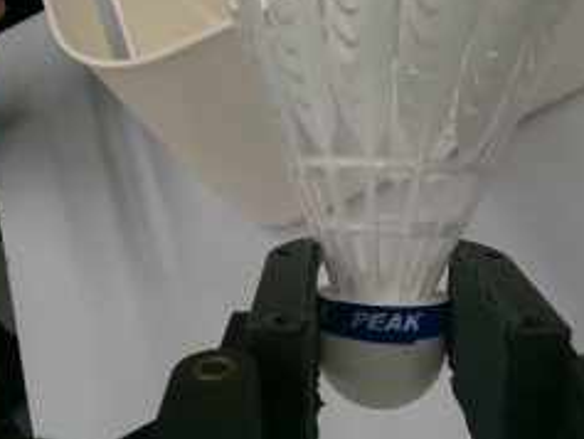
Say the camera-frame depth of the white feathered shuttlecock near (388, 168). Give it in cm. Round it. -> 7 cm
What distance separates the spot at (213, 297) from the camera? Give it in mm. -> 295 mm
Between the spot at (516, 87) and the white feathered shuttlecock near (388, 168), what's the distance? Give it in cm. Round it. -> 2 cm
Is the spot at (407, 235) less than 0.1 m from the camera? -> yep
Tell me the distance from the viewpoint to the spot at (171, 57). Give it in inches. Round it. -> 7 in
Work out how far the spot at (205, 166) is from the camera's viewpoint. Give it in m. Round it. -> 0.23 m
